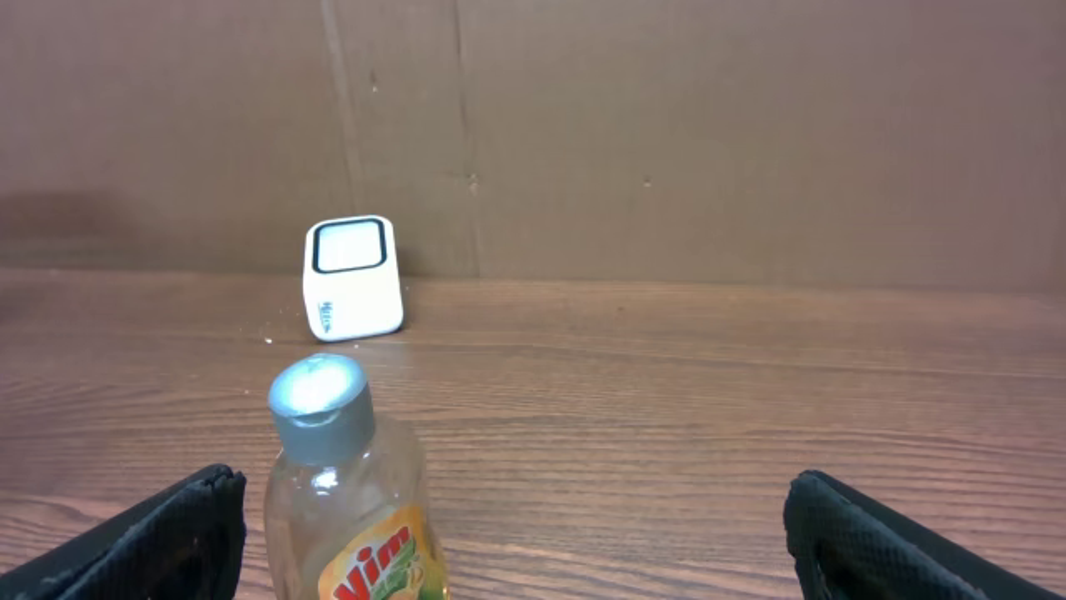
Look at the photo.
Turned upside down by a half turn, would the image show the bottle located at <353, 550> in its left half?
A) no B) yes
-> A
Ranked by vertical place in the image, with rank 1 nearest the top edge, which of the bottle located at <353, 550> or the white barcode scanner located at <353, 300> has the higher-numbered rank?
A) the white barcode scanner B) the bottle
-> B
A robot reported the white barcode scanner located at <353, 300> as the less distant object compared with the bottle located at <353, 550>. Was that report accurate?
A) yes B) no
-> B
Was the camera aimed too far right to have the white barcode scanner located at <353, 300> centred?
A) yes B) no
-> A
